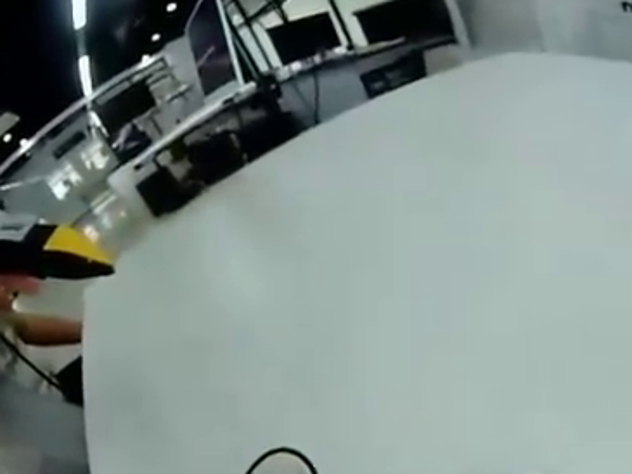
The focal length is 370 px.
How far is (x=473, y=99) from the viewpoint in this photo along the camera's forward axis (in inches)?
19.33

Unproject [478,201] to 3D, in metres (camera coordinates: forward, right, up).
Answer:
(0.248, 0.117, 0.031)

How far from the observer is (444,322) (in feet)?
0.55

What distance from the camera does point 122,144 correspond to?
11.311 ft

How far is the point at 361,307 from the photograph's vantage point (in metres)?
0.20

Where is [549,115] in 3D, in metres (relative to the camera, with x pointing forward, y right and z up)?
(0.363, 0.274, 0.167)

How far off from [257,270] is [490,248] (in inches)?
6.69

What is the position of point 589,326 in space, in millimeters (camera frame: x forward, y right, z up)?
(130, 126, -32)

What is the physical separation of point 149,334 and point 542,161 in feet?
1.19

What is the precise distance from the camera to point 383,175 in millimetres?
343

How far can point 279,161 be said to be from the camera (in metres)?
0.53

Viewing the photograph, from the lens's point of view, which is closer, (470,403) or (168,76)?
(470,403)

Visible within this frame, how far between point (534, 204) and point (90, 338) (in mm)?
413

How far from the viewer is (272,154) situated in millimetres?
584

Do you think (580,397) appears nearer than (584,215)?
Yes

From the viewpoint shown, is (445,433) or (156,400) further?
(156,400)

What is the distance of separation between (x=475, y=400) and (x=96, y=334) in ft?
1.15

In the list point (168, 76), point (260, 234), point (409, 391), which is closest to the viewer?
point (409, 391)

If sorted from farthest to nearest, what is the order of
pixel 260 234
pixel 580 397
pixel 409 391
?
pixel 260 234 → pixel 409 391 → pixel 580 397

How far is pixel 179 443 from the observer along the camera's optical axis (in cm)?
16.2

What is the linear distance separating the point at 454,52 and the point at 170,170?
9.640 feet

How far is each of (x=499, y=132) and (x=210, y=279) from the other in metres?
0.33

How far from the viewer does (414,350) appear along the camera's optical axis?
160 millimetres
